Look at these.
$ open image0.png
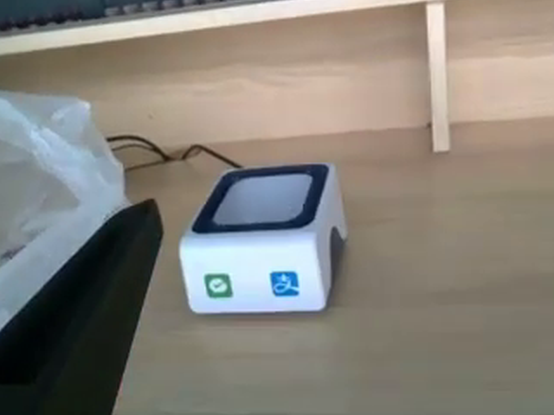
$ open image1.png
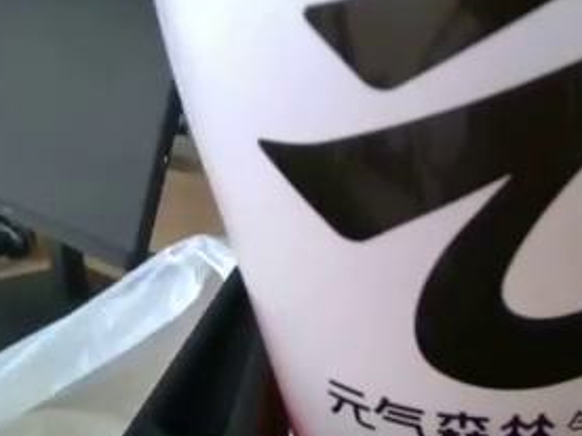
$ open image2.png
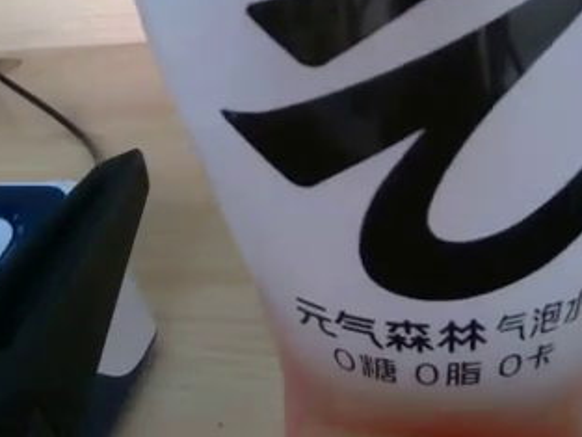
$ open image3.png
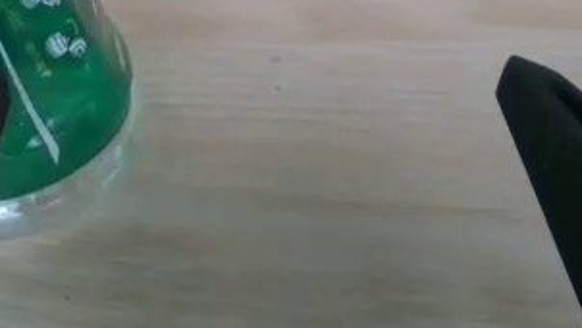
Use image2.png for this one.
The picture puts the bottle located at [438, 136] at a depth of 5 cm.
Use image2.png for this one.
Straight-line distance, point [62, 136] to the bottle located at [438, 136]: 35 cm.
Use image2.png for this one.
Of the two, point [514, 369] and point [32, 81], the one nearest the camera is point [514, 369].
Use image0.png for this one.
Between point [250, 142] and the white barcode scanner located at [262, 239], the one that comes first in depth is the white barcode scanner located at [262, 239].
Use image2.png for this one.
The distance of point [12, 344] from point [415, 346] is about 5 cm.
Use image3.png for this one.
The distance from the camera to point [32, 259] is 16 cm.
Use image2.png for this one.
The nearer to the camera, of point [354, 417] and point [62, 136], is point [354, 417].
